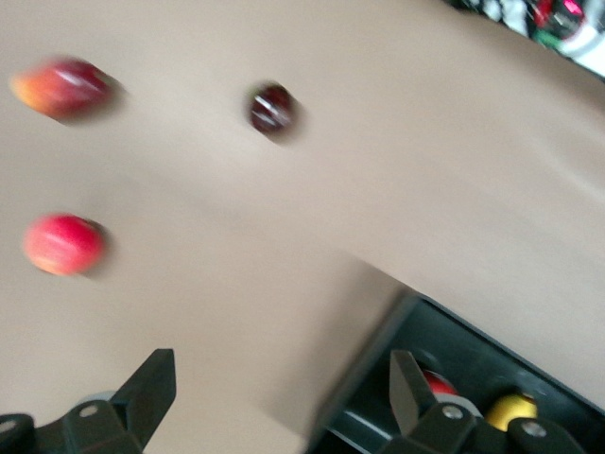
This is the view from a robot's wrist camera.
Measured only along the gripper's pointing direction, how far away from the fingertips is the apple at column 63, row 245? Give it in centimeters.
29.5 centimeters.
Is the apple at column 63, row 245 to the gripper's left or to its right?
Left.
